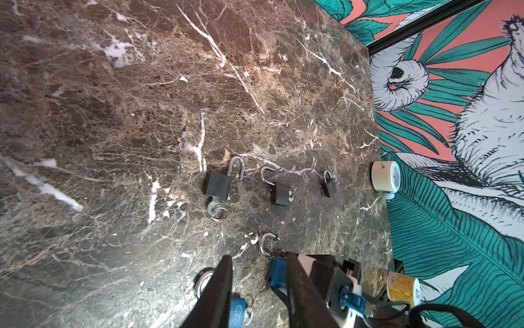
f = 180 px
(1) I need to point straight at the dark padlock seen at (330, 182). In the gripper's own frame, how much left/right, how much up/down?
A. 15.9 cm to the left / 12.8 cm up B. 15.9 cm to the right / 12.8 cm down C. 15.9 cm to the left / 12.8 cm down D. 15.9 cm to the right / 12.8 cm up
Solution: B.
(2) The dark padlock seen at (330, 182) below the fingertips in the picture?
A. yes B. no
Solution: B.
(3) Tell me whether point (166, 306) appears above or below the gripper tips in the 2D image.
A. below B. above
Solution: A.
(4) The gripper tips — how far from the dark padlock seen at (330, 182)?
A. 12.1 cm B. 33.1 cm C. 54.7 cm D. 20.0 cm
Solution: B.
